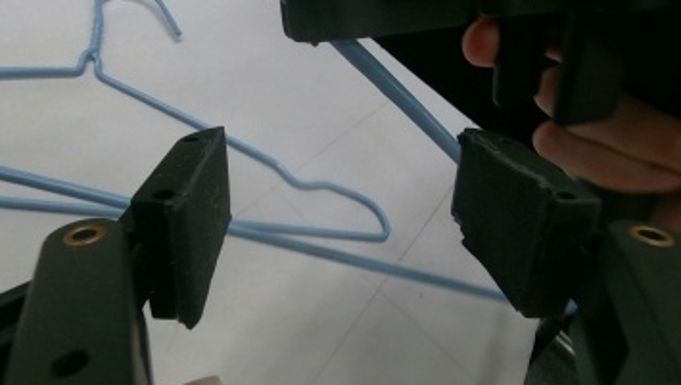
Quick one: depth of the point at x=4, y=357 in centimetres? Approximately 6.2 cm.
How far back from the lens is the point at x=390, y=228 in centimetres? Approximately 29.3 cm.
If you stretched a string from the point at x=541, y=282 straight to the point at x=238, y=48, how long would it be in centimetres? Approximately 30.7 cm.
Is the point at x=541, y=282 at a shallower depth than the point at x=632, y=108? Yes.
Between the point at x=476, y=326 and the point at x=238, y=48, which is nearer the lens? The point at x=476, y=326.
What's the camera depth reading for the point at x=422, y=219 in centimetres? Approximately 31.6 cm.
So how far is the point at x=422, y=219 from the point at x=390, y=228 in centimetres? Approximately 3.5 cm.
